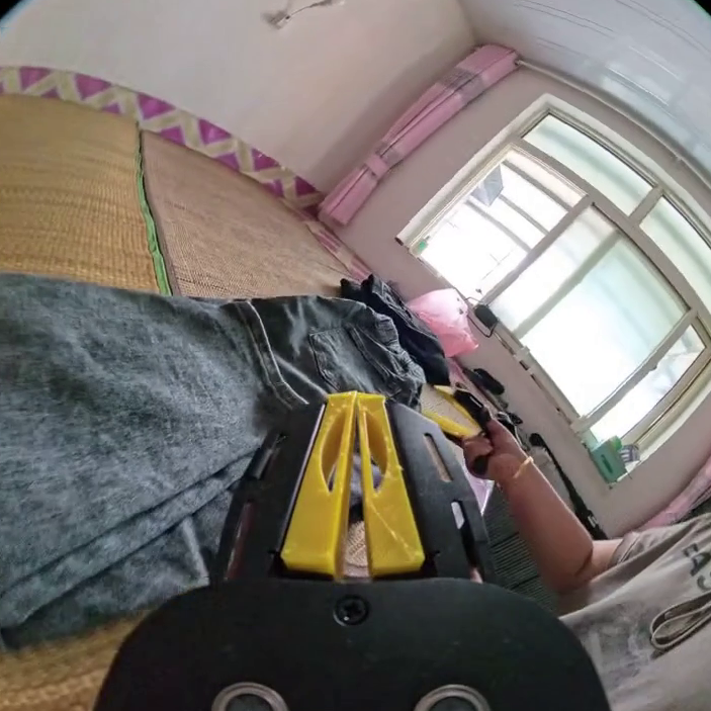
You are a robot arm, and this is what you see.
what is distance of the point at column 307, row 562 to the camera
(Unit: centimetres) 5.5
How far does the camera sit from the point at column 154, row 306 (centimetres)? 23.3
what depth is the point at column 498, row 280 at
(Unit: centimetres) 153.7
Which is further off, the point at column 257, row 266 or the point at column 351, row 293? point at column 351, row 293
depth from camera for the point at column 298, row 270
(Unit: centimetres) 71.5
